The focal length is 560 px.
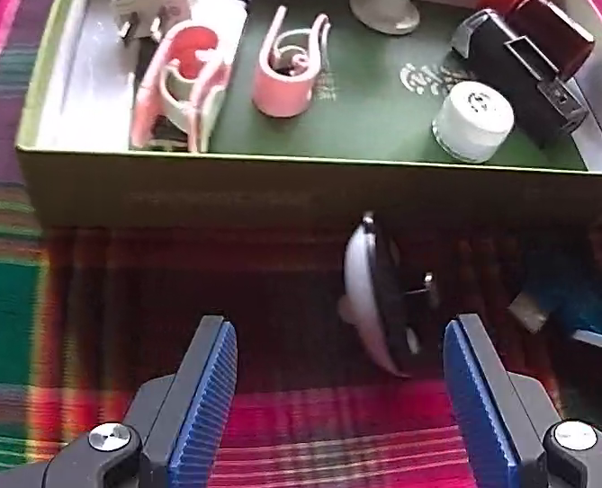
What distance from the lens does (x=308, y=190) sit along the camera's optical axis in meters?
0.16

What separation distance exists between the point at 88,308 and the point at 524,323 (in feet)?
0.44

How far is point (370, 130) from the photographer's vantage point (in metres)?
0.20

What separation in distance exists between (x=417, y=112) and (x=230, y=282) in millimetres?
105

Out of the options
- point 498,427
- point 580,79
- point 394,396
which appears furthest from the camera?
point 580,79

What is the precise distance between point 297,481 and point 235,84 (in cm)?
14.0

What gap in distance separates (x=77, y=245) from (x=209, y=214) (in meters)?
0.04

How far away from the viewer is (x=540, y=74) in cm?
21.2

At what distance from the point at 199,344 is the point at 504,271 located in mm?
120

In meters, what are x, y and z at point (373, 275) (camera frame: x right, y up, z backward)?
(0.018, -0.008, -0.140)

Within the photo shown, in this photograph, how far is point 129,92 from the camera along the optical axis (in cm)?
18.9

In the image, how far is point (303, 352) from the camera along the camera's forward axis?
15.8cm

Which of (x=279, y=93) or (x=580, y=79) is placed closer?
(x=279, y=93)

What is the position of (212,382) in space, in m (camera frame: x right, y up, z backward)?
(-0.017, -0.027, -0.103)

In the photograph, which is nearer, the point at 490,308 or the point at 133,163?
the point at 133,163

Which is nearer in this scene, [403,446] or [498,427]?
[498,427]

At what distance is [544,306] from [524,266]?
0.80 inches

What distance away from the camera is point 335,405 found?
152 mm

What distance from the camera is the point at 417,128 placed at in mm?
210

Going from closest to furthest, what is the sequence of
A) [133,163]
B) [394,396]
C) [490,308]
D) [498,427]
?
1. [498,427]
2. [133,163]
3. [394,396]
4. [490,308]

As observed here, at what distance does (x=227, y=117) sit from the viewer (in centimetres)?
19.2

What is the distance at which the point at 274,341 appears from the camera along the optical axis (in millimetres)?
158

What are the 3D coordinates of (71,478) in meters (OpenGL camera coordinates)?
(-0.034, -0.035, -0.072)
